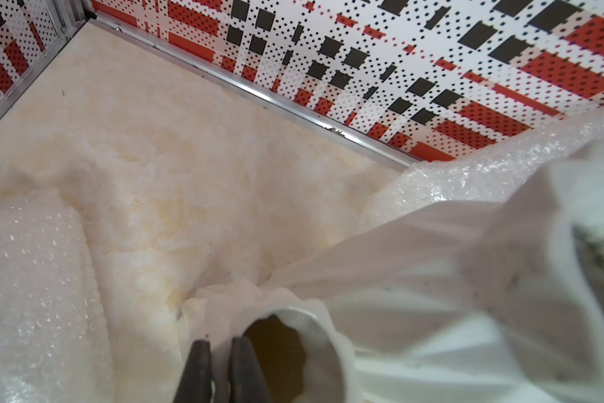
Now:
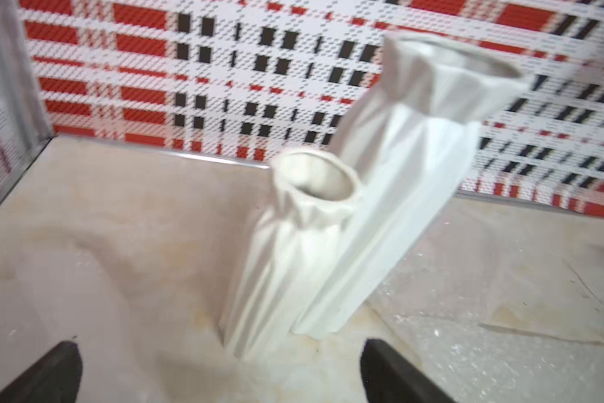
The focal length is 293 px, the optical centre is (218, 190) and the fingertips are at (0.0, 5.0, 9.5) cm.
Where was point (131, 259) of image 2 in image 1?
[127, 208]
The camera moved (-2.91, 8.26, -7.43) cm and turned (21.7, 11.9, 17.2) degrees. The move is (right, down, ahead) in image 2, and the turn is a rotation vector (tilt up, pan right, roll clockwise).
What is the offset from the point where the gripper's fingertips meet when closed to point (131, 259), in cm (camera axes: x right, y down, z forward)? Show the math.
Match in image 1: (127, 208)
Lens distortion: small
Corrected for the turn = (127, 208) rotated by (-21.7, -11.9, -17.2) degrees = (69, 379)
Shift in y = 379 - 259 = 120 px
Pixels from centre = 379 - 190 = 189 px
Depth = (focal length · move down - pixels from centre · move ahead) / shift = (293 · 8.26 - 189 · (-7.43)) / 120 = (2420.18 - (-1404.27)) / 120 = 3824.45 / 120 = 31.9 cm
Right of the camera ≈ -9.4 cm
Down from the camera ≈ 7.1 cm
Offset = (right, down, depth) - fingertips = (-9.4, 7.1, 31.9) - (0.0, 5.0, 9.5) = (-9.4, 2.1, 22.4) cm
Between the fingers? no
